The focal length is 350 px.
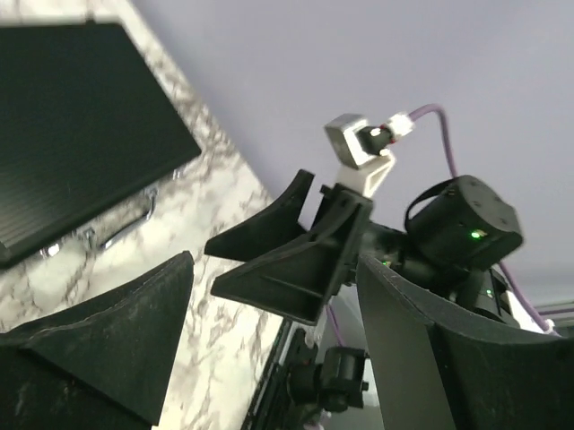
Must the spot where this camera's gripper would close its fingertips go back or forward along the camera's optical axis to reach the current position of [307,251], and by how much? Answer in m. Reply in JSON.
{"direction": "forward", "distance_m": 0.102}

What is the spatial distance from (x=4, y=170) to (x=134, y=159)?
0.131 meters

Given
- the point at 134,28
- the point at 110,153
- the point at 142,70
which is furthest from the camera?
the point at 134,28

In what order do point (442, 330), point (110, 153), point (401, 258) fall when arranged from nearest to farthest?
point (442, 330) < point (401, 258) < point (110, 153)

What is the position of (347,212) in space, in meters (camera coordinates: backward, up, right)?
(-0.242, 0.004, 0.040)

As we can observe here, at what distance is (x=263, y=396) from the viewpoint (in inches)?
21.47

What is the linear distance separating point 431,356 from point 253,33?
1.968 ft

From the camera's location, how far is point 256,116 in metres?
0.651

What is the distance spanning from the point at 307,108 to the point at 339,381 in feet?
1.468

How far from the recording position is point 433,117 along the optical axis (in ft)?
1.859

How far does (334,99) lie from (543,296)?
0.603 m

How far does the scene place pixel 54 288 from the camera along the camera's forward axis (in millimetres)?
364

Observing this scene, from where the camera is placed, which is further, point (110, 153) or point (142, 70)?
point (142, 70)

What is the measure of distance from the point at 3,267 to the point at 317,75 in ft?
1.615

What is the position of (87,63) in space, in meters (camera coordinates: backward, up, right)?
(-0.404, 0.182, -0.235)

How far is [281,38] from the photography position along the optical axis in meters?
0.559

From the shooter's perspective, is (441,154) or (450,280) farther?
(441,154)

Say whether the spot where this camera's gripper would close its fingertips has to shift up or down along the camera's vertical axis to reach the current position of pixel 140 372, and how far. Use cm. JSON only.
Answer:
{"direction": "down", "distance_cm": 2.4}

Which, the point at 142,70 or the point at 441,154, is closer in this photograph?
the point at 142,70

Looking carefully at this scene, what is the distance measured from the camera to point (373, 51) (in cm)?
53.5

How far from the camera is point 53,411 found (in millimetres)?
64

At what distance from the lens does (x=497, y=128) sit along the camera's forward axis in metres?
0.553

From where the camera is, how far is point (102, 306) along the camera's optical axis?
0.089 m

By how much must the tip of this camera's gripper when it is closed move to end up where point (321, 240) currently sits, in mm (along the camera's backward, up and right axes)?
(-98, 4, 29)

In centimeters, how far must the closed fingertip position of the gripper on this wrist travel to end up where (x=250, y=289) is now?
10.9

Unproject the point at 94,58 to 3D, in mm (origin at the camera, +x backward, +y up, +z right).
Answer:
(-414, 191, -232)

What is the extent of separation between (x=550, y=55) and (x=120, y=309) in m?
0.610
